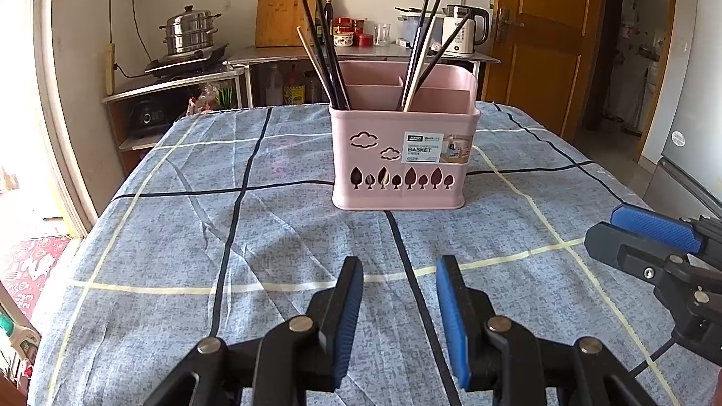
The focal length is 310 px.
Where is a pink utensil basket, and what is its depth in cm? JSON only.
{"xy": [395, 160], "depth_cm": 30.8}
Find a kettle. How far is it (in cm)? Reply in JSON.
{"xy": [465, 42], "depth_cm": 123.6}
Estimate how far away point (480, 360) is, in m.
0.069
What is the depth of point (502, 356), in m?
0.067
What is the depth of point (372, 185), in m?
0.324
